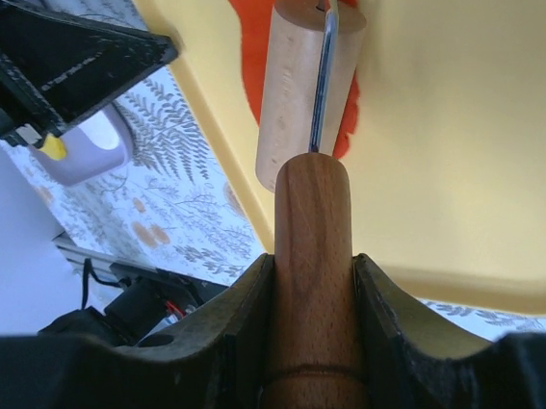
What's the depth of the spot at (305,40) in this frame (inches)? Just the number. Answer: 6.4
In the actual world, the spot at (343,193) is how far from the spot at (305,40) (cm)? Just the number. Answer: 6.5
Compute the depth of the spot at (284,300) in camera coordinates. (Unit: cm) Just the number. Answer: 11.7
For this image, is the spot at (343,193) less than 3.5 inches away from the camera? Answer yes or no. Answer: no
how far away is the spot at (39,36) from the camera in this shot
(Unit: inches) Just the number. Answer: 9.1
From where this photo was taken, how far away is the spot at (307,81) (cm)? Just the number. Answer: 17.6
